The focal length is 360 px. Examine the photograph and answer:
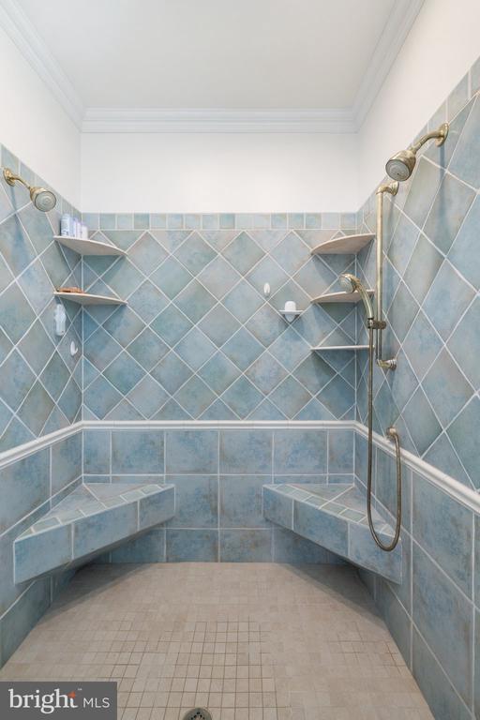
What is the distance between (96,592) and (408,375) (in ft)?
6.43

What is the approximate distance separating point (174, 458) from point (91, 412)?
0.60 meters

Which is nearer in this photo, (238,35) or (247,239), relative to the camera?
(238,35)

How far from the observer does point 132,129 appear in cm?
224

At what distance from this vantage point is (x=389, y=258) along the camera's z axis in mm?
1735

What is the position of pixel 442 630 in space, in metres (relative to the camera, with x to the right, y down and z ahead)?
(0.70, 0.93, 1.26)

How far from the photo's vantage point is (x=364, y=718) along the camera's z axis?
4.25 feet

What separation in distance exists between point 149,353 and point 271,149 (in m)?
1.48

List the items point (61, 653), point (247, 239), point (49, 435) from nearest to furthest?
point (61, 653) < point (49, 435) < point (247, 239)

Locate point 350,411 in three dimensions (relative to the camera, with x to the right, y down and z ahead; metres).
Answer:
(0.69, 0.32, 2.26)

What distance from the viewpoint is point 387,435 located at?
170 cm

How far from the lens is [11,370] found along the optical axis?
1.62m

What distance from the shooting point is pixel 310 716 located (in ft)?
4.26

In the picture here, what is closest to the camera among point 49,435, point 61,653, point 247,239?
point 61,653

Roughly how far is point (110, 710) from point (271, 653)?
0.65 metres

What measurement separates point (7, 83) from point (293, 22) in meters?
1.30

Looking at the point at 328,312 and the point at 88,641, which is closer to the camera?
the point at 88,641

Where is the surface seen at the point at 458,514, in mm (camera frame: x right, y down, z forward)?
(713, 502, 1184)

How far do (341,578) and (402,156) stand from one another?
7.00 feet

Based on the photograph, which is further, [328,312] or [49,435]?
[328,312]

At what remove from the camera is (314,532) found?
6.31 feet

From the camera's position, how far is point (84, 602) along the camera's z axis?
190 centimetres

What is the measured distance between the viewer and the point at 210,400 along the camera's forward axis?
7.42ft
